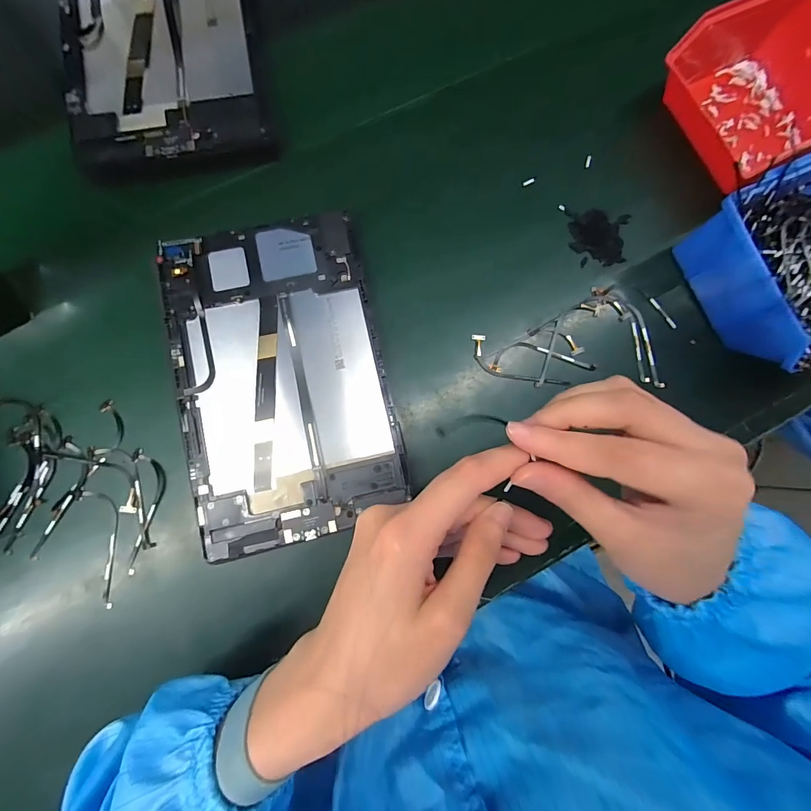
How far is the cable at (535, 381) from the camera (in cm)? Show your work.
Opposite edges: (472, 355), (569, 382)
True size ≈ 8.1 cm
Size in the image = √((569 - 472)² + (382 - 355)²) = 101 px
Focal length ≈ 380 px
Distance from the camera = focal length × true size / size in the image = 380 × 8.1 / 101 = 30.5 cm
